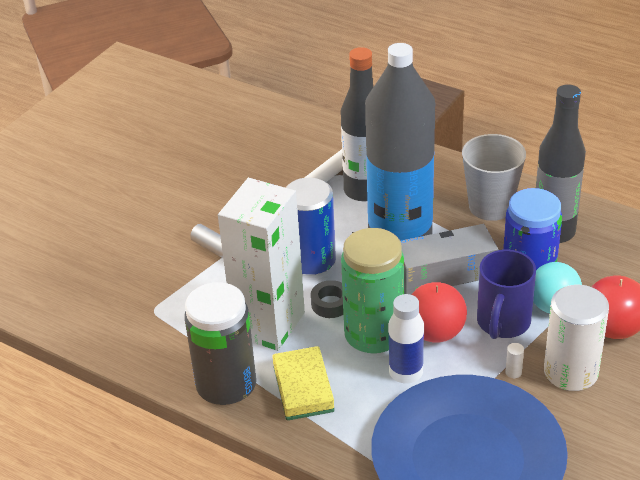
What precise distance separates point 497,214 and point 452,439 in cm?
40.1

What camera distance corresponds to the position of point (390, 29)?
3.860 m

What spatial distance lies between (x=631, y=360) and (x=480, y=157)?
1.230 feet

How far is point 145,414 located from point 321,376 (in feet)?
4.287

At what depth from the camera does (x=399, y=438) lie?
1.439 metres

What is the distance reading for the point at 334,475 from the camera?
141.6cm

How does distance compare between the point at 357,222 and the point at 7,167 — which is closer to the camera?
the point at 357,222

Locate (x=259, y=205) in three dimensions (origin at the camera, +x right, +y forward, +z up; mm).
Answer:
(-71, 1460, 41)

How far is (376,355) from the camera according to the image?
1553 mm

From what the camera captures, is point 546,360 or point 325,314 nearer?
point 546,360

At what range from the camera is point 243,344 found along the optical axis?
1.447m

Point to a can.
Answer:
[315, 224]

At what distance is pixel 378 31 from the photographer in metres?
3.854

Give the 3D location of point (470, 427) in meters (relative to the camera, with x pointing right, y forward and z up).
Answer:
(0.177, 1.455, -0.220)

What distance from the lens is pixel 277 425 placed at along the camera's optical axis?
1475 mm

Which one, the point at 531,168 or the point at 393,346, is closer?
the point at 393,346

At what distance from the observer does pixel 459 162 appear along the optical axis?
1.837 metres

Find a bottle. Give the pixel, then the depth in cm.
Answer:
(356, 124), 169.0 cm

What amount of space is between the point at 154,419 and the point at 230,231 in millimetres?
1343
